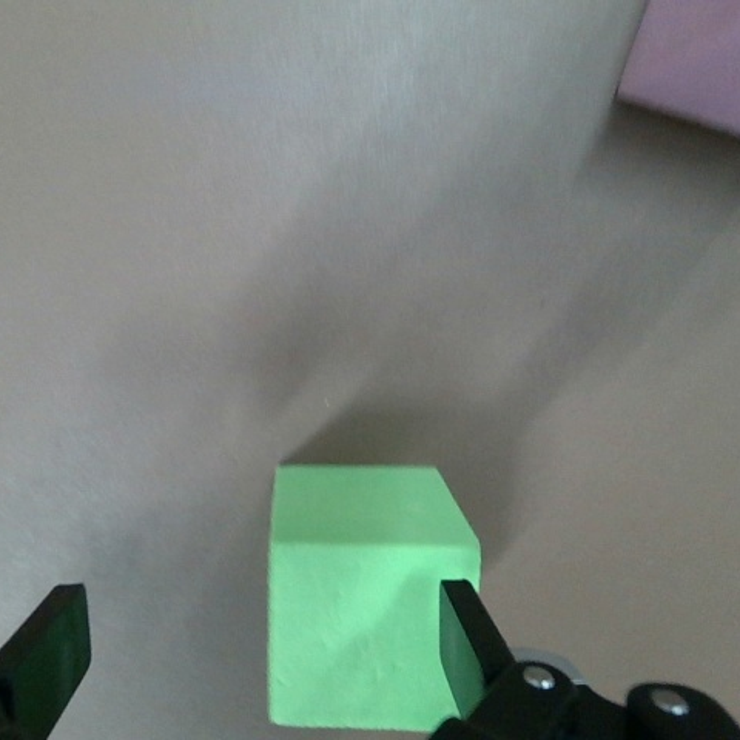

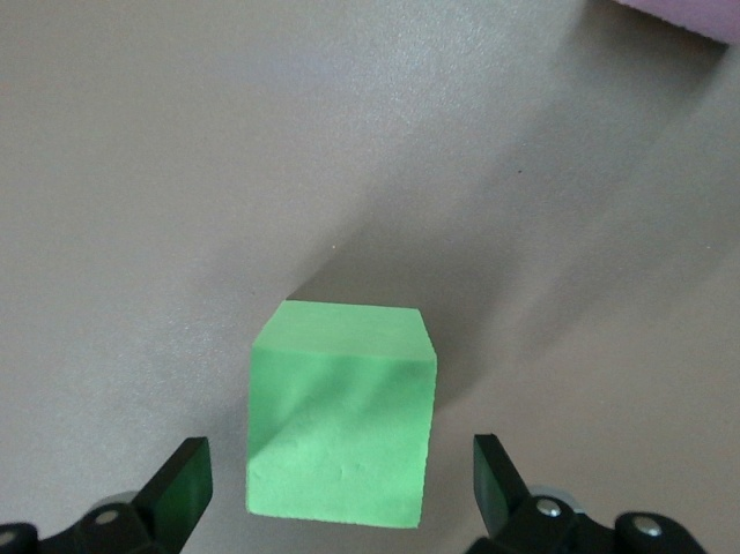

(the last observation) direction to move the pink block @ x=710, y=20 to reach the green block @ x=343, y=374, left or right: left
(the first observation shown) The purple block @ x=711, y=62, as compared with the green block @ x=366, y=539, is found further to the right in the image.
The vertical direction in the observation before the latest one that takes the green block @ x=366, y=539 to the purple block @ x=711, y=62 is up.
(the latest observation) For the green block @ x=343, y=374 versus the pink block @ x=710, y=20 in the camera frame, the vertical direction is down.
